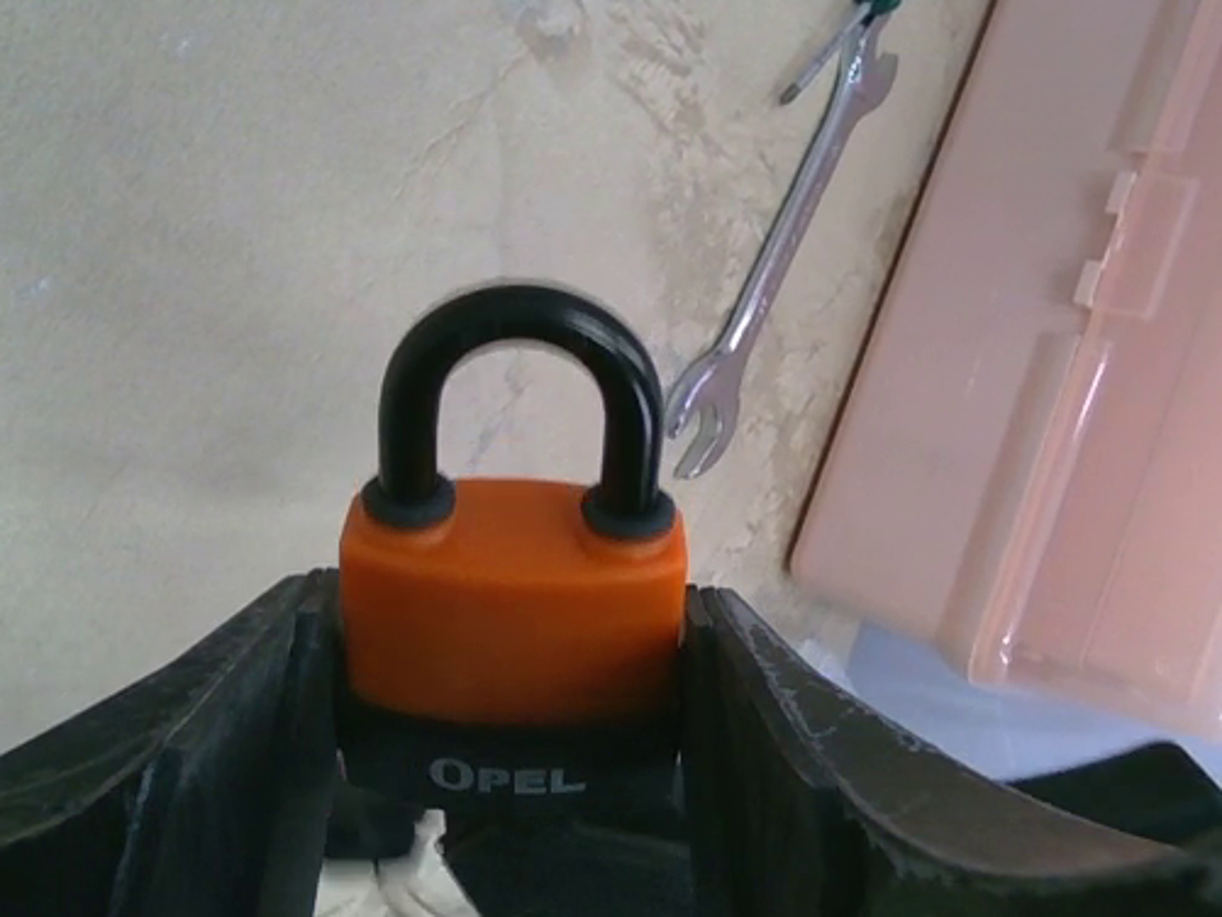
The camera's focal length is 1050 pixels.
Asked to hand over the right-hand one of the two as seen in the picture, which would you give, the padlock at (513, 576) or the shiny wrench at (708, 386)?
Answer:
The shiny wrench
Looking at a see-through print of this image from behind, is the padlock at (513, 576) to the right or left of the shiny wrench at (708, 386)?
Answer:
Right
